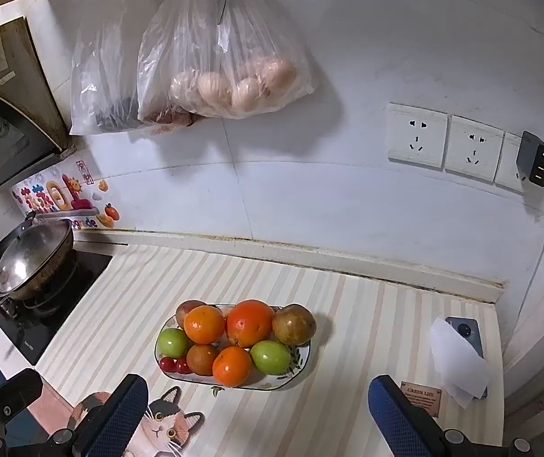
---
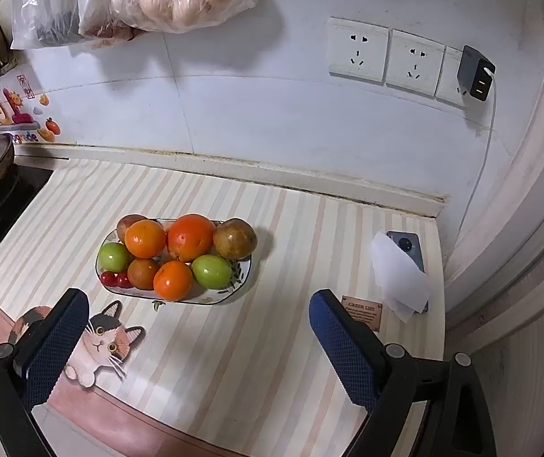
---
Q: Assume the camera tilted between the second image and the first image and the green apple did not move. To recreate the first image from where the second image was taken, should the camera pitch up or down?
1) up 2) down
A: 1)
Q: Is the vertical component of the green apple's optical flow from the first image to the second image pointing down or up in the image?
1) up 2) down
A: 1)
